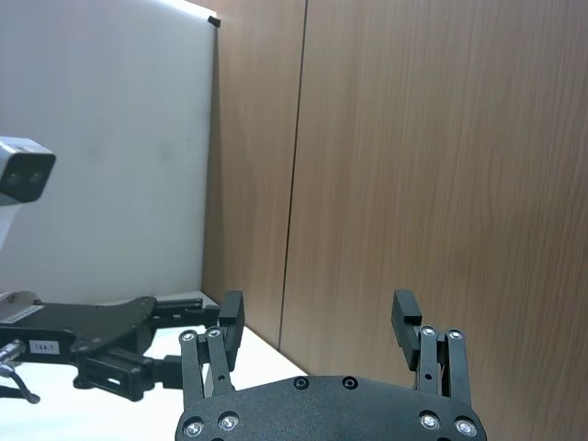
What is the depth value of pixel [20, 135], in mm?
approx. 661 millimetres
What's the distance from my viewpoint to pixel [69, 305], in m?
approx. 0.276 metres
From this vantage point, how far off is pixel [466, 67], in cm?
approx. 37.4 centimetres
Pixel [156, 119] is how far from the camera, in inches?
approx. 31.2 inches
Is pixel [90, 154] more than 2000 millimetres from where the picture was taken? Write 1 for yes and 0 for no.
0
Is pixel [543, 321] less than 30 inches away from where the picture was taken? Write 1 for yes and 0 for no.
1
